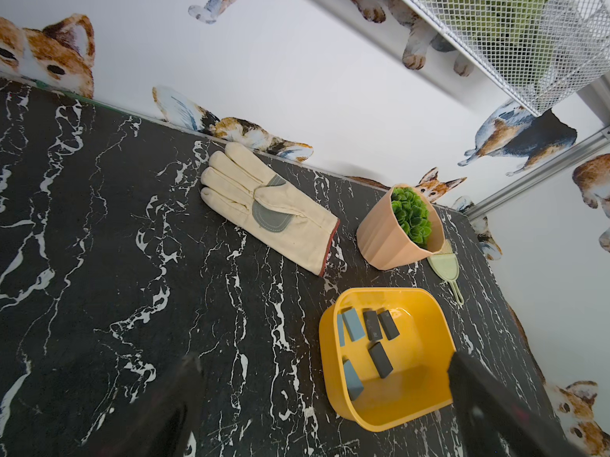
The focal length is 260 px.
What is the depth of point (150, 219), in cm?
34.2
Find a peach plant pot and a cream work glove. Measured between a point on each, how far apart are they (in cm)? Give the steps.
Peach plant pot: pixel (389, 251), depth ≈ 45.0 cm
Cream work glove: pixel (247, 193), depth ≈ 43.1 cm
Offset across the image ≈ 25.7 cm
Depth offset = 45.0 − 43.1 = 1.9 cm
Total distance = √(offset across the image² + depth offset²) = √(25.7² + 1.9²) = 25.8 cm
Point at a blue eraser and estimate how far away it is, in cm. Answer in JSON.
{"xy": [350, 315], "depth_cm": 42.4}
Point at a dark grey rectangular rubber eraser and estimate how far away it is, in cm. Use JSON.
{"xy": [384, 367], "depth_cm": 41.3}
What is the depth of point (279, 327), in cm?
36.8
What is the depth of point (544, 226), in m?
0.748
